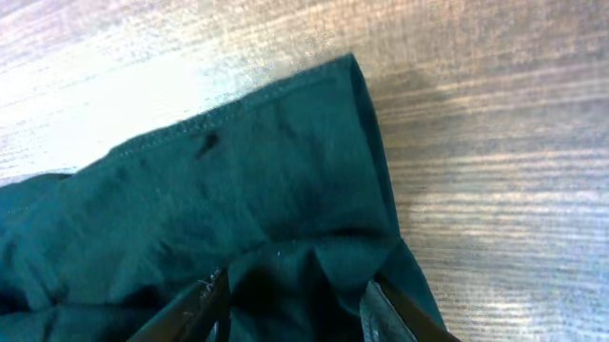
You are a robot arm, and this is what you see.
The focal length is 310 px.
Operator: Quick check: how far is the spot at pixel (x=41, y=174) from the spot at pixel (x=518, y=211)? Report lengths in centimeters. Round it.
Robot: 26 cm
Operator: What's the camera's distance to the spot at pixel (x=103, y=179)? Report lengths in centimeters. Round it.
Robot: 16 cm
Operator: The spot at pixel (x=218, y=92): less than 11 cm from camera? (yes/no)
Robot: no
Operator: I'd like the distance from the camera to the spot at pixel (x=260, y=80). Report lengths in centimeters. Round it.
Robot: 14 cm
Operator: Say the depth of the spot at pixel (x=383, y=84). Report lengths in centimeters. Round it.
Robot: 12 cm
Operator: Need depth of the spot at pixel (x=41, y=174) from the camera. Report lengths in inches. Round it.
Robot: 8 in
